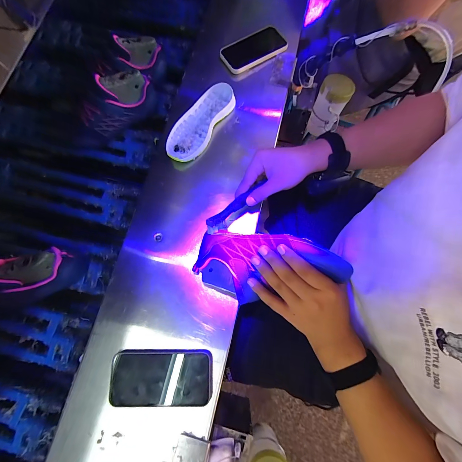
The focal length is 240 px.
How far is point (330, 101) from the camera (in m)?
0.568
